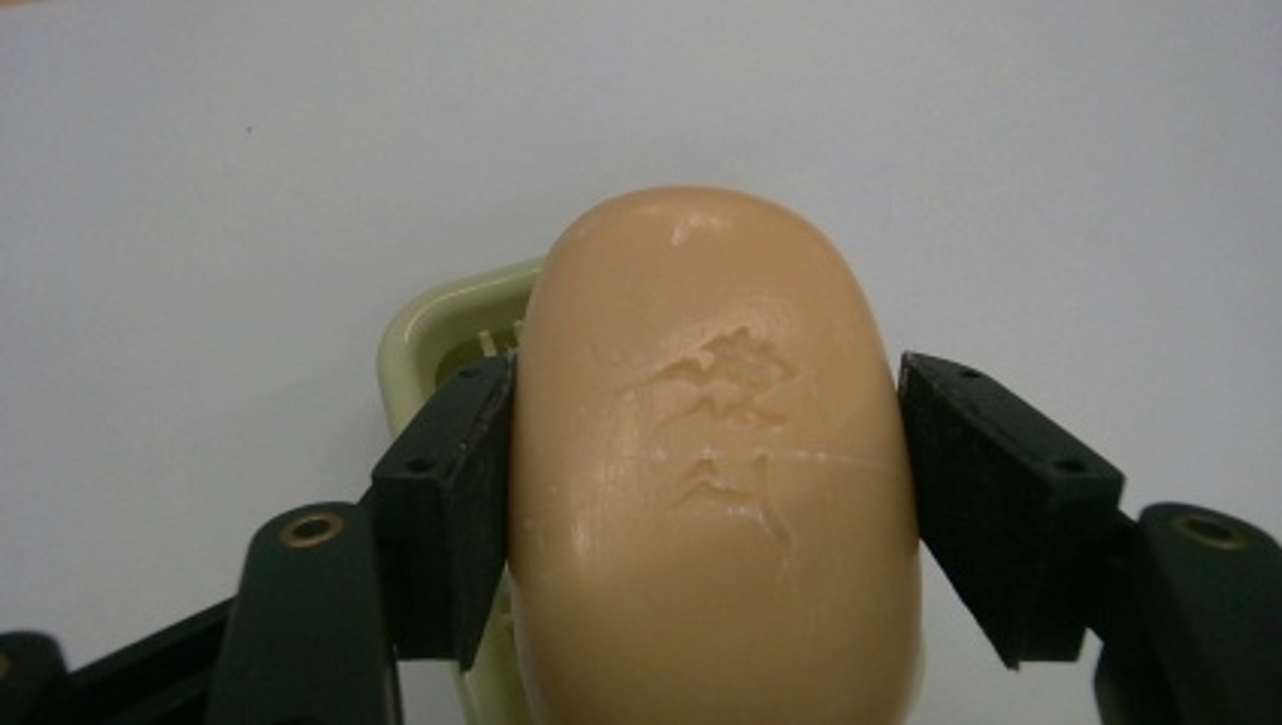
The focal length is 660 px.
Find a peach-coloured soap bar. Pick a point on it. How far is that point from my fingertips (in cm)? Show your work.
Where the fingertips would meet: pixel (697, 406), depth ≈ 11.4 cm
Peach-coloured soap bar: pixel (718, 599), depth ≈ 7.4 cm
Ahead = object depth - fingertip depth = 7.4 - 11.4 = -4.0 cm
Right of the fingertips ≈ -0.1 cm
Down from the fingertips ≈ 1.9 cm
Straight-line distance = sqrt(ahead^2 + right^2 + down^2) = sqrt((-4.0)^2 + (-0.1)^2 + 1.9^2) = 4.4 cm
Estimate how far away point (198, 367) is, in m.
0.174
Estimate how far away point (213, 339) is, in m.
0.178
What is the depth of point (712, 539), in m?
0.075
